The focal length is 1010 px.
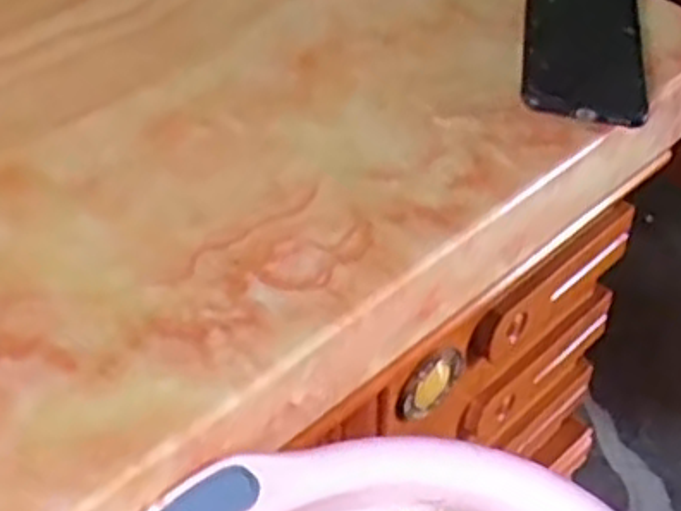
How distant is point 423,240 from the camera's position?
1.623 ft

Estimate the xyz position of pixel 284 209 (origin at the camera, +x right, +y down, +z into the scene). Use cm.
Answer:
(-2.6, -2.3, 51.3)

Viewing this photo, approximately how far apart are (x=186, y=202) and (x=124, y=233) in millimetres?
36

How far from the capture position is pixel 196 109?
573mm

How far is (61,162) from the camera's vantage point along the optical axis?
0.540 meters

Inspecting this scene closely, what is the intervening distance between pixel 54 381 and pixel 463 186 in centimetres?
21.9

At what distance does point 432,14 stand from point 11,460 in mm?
382

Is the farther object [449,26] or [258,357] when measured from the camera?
[449,26]

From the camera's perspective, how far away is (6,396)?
0.432m

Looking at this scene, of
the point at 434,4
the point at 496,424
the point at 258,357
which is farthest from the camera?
the point at 496,424

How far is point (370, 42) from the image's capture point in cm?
62.4

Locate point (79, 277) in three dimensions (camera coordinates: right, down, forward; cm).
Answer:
(-11.6, 1.1, 47.9)

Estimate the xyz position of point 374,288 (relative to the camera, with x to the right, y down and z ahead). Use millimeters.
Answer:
(16, 15, 471)

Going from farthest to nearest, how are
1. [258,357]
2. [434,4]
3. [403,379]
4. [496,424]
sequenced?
[496,424] → [434,4] → [403,379] → [258,357]

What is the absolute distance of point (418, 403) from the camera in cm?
65.5

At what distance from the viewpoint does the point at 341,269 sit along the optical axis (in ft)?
1.572

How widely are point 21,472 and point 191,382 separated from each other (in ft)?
0.238

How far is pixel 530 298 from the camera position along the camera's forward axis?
26.85 inches

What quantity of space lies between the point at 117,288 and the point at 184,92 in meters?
0.151

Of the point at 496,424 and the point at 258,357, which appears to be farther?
the point at 496,424

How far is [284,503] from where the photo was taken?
0.428m

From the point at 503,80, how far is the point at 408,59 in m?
0.062
